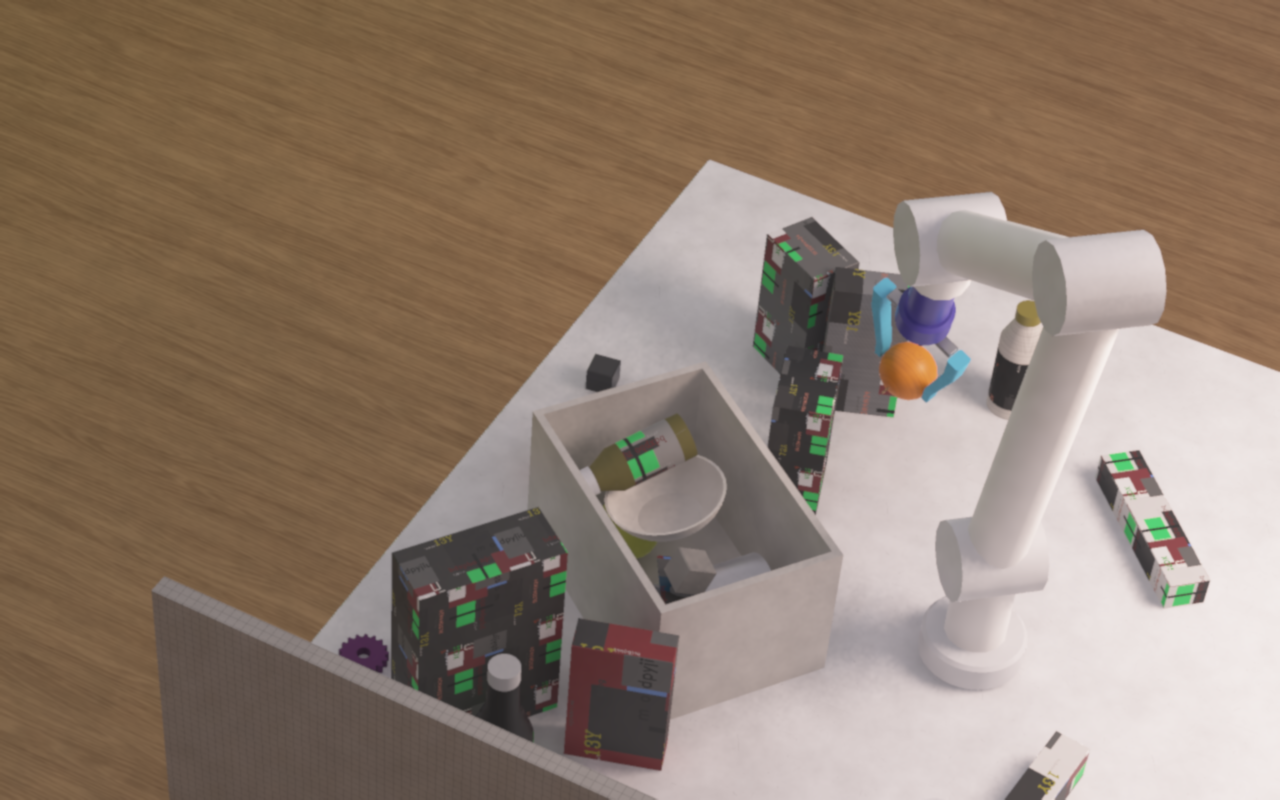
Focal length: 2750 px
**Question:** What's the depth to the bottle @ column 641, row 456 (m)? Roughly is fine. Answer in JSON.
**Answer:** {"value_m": 2.8}

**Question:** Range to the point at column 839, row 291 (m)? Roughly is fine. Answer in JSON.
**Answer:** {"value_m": 3.0}

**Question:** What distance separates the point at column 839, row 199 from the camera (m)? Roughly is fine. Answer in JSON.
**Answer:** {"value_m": 4.5}

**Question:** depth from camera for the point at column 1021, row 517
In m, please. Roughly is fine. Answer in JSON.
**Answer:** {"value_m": 2.6}

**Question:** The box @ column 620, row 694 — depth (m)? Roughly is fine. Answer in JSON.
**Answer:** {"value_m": 2.6}

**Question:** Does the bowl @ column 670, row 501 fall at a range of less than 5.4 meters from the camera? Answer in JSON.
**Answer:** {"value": true}

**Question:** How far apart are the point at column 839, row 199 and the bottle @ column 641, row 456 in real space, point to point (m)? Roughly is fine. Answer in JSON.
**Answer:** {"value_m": 1.8}

